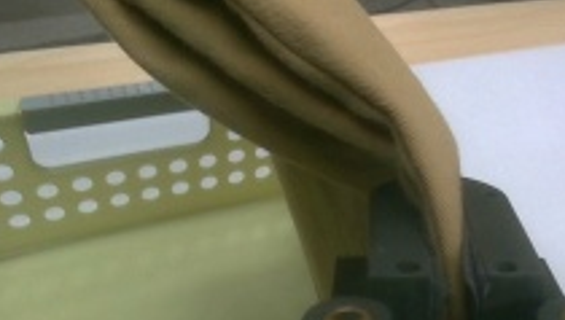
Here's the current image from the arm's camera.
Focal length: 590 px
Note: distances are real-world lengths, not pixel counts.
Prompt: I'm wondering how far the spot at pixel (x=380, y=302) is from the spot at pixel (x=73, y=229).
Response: My estimate is 25.9 cm.

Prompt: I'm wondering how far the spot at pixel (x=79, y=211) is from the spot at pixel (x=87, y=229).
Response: My estimate is 1.3 cm.

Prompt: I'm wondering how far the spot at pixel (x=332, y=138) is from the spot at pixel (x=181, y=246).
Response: My estimate is 21.6 cm.

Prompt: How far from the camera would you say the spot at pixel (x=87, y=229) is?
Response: The depth is 31.1 cm.

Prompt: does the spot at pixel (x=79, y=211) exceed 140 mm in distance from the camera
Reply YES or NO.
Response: YES

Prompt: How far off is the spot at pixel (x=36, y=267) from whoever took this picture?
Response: About 30.2 cm from the camera.

